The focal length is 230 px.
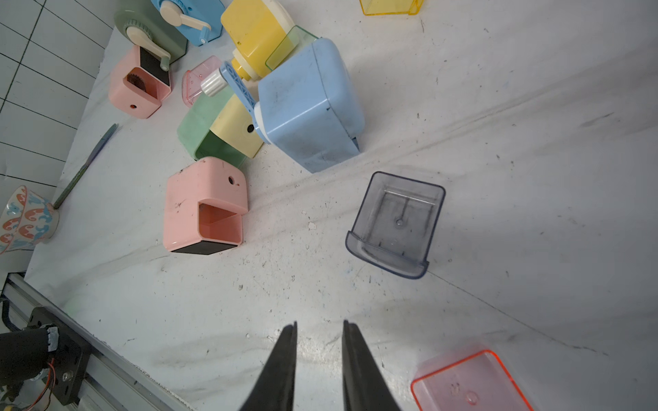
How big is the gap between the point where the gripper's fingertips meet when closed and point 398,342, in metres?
0.099

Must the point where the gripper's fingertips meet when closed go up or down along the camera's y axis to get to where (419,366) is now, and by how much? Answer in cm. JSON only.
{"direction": "down", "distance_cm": 5.2}

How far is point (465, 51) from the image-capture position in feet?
0.624

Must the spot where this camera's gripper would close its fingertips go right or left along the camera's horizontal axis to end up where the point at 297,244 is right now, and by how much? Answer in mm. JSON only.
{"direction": "left", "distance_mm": 21}

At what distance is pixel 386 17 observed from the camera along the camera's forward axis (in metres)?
0.230

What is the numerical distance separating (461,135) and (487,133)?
1.7cm

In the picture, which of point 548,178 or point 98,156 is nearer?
point 548,178

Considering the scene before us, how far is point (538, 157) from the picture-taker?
0.507ft

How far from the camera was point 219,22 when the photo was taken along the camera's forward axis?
1.121 ft

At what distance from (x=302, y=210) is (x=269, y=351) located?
0.398 feet

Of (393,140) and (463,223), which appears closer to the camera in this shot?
(463,223)

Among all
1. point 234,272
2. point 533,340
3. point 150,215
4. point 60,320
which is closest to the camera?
point 533,340

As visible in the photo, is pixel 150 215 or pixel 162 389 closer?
pixel 162 389

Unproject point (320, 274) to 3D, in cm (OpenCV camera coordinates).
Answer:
(0.1, 5.7, 20.1)

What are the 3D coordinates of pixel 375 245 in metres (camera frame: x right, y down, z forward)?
(0.045, 0.030, 0.185)

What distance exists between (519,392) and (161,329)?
1.081 feet

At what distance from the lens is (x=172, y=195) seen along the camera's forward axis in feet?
0.738

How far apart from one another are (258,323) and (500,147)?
241 millimetres

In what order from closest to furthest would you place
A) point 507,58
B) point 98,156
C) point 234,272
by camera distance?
point 507,58 < point 234,272 < point 98,156

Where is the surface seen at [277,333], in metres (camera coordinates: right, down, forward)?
(-0.037, 0.107, 0.206)

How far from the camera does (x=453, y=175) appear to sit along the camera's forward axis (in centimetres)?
17.4

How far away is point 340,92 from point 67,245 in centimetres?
55.5

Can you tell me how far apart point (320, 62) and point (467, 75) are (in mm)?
125

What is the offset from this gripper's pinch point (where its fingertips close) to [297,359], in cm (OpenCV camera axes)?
(-1.9, 7.0, 9.8)

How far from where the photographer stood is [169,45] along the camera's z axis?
0.360m

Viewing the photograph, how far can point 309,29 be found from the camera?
27.3 centimetres

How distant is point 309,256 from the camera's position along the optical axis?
0.209m
